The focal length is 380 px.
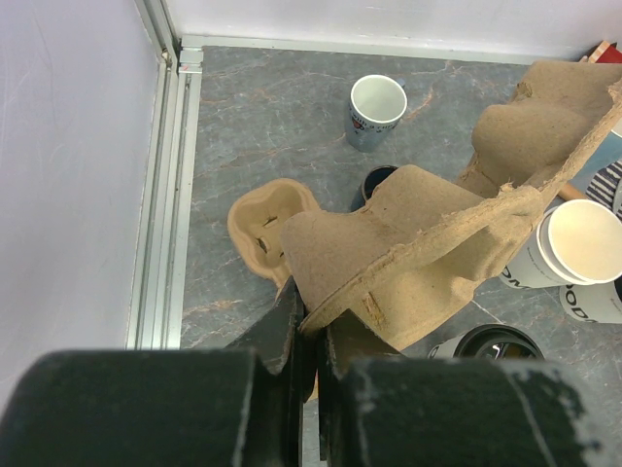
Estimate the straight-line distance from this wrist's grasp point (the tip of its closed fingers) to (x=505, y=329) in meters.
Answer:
0.283

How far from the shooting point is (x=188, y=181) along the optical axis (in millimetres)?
500

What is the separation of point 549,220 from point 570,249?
0.035 m

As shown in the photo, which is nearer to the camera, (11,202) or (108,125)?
(11,202)

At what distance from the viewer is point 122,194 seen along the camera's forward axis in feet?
1.510

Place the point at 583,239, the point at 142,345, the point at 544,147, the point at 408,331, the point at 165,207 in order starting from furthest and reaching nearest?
the point at 165,207, the point at 142,345, the point at 583,239, the point at 408,331, the point at 544,147

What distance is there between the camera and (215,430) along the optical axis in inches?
1.20

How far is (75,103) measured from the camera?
13.85 inches

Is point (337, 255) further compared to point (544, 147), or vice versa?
point (544, 147)

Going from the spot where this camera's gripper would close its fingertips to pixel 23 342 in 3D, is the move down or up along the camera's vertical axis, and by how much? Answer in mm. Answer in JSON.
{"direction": "down", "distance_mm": 64}

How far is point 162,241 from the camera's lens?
0.482 meters

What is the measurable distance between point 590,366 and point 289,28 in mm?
620

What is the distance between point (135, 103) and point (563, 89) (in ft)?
1.620

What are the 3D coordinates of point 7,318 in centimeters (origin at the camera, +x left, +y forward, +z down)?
(22.2, 27.1, 6.0)

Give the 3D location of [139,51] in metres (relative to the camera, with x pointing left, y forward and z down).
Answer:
(0.237, 0.506, -0.246)

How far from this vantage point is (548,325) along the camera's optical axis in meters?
0.485

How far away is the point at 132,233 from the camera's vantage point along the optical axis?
49.1cm

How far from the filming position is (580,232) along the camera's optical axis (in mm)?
387

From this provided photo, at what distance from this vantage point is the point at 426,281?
0.538 ft

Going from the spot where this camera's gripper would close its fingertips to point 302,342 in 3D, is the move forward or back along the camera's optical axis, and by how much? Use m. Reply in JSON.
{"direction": "back", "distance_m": 0.060}

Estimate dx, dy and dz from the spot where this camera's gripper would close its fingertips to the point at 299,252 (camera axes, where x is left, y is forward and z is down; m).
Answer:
(0.004, -0.025, -0.013)

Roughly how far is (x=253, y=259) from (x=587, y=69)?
0.334 m

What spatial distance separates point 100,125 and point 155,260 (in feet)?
0.554

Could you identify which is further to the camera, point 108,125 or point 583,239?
point 108,125

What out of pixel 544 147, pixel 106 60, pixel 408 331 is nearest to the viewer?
pixel 544 147

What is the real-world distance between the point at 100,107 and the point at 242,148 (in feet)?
0.571

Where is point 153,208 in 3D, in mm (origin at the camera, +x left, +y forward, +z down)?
(216, 502, -34)
